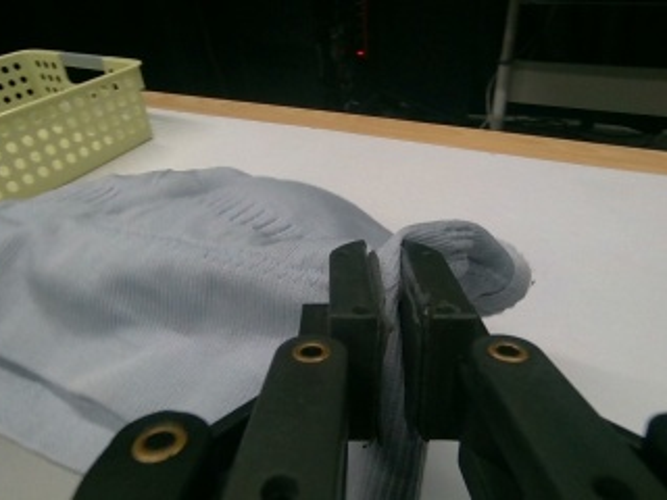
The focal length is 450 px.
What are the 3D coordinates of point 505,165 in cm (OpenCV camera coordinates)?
(16.0, -7.9, 41.8)

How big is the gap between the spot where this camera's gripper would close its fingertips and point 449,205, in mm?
274

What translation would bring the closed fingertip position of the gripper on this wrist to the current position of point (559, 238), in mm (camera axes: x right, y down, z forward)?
(153, -15, 212)

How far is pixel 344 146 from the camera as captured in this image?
1.546ft

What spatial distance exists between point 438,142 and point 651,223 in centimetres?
23.9

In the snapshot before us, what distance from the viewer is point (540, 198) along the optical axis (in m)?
0.369

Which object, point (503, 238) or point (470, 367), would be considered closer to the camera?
point (470, 367)

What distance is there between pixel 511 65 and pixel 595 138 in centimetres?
56.0

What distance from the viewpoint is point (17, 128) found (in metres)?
0.397

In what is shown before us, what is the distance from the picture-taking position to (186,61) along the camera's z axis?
1.610 meters

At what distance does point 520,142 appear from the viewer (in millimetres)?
498

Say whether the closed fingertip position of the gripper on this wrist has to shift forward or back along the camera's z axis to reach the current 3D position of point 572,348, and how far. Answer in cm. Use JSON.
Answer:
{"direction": "forward", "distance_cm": 13.4}

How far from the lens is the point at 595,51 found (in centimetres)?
148.5

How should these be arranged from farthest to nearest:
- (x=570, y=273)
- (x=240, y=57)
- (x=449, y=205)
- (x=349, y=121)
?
(x=240, y=57)
(x=349, y=121)
(x=449, y=205)
(x=570, y=273)

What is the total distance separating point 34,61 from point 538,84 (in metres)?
1.546

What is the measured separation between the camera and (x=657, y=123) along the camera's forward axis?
1.767 m

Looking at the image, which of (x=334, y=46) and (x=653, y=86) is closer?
(x=653, y=86)

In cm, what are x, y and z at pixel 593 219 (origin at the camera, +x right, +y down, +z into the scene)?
(19.8, -2.3, 34.0)

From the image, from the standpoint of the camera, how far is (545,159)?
46.4 centimetres

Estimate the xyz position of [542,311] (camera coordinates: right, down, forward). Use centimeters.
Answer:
(12.7, 3.7, 27.0)

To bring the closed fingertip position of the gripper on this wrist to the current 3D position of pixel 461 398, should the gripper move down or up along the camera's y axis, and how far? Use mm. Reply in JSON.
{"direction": "down", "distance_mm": 18}

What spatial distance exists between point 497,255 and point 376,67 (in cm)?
207.6

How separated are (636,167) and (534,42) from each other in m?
1.326

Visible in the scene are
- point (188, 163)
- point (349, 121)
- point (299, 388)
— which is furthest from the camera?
point (349, 121)

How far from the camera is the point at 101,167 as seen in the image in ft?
1.559

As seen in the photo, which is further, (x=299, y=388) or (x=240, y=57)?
(x=240, y=57)

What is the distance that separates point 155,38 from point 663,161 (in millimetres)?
1554
